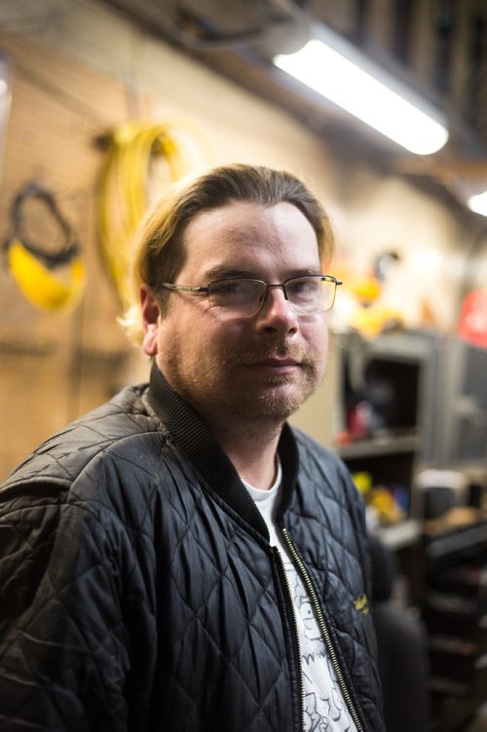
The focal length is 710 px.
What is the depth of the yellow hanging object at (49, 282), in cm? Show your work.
Opposite edges: (7, 268), (83, 288)
True size ~ 27.8 cm
Size in pixels = sqrt((83 - 7)**2 + (288 - 268)**2) = 79 px
Depth = focal length * true size / size in pixels = 710 * 27.8 / 79 = 249.8 cm
